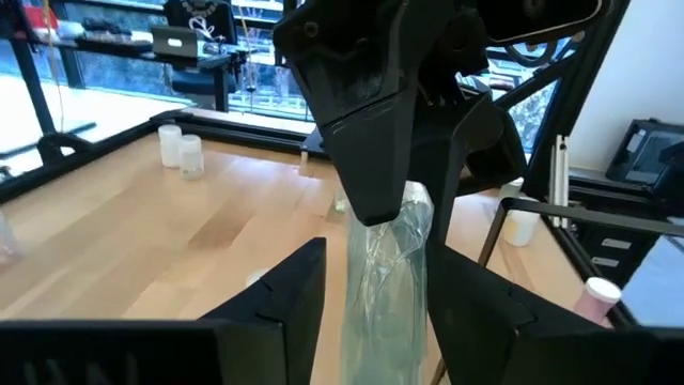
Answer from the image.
I'm trying to figure out if pixel (155, 330) or pixel (574, 159) is closer to the camera. Which?
A) pixel (155, 330)
B) pixel (574, 159)
-> A
what depth is pixel (133, 109) at
A) 329 cm
B) 474 cm
-> A
How far off is pixel (656, 330) from whoever took this picture?
A) 3 cm
B) 2 cm
C) 1 cm
D) 5 cm
-> A
What distance is pixel (230, 49) from the camera at?
A) 224 cm
B) 144 cm
-> A
Depth comparison between pixel (37, 188) and pixel (630, 170): which is farther?
A) pixel (37, 188)
B) pixel (630, 170)
-> B
